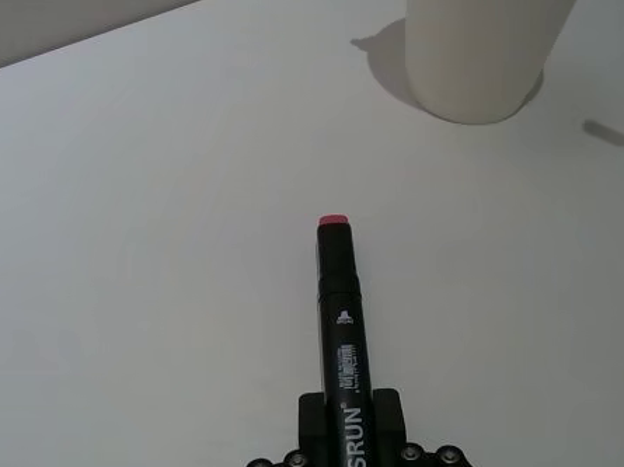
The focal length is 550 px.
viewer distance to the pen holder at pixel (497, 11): 0.212 meters
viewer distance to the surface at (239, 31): 0.317 meters
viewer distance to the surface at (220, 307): 0.196 meters
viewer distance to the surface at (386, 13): 0.330 meters
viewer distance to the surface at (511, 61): 0.236 meters
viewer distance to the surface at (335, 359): 0.178 meters
